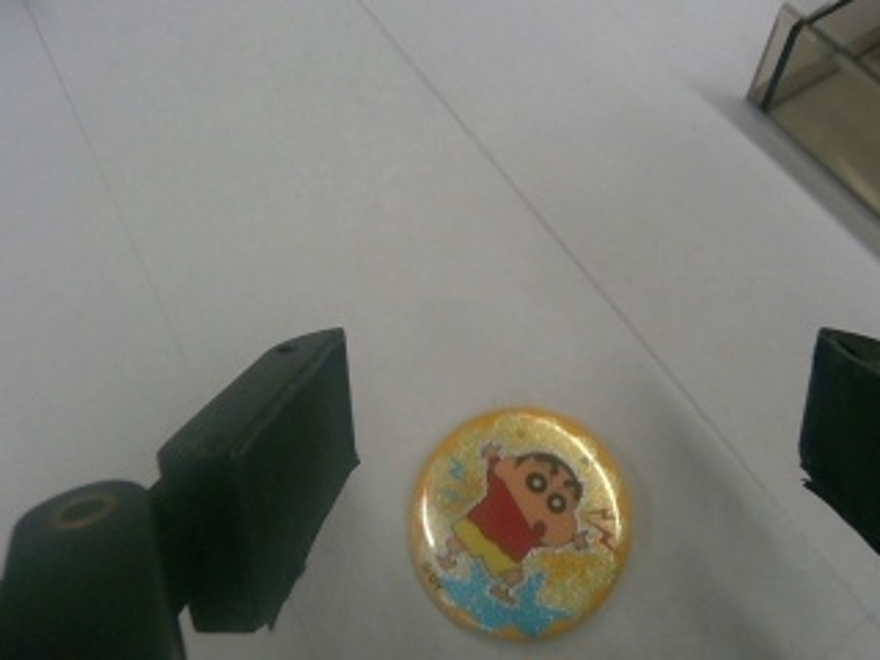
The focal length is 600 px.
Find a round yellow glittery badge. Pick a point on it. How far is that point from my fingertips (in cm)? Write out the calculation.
Where the fingertips would meet: pixel (571, 364), depth ≈ 11.2 cm
Round yellow glittery badge: pixel (518, 501), depth ≈ 11.6 cm
Ahead = object depth - fingertip depth = 11.6 - 11.2 = 0.4 cm
Right of the fingertips ≈ -1.0 cm
Down from the fingertips ≈ 2.7 cm
Total distance = √(ahead² + right² + down²) = √(0.4² + (-1.0)² + 2.7²) = 2.9 cm
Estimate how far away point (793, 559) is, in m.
0.119
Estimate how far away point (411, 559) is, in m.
0.120
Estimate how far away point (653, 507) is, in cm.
12.4
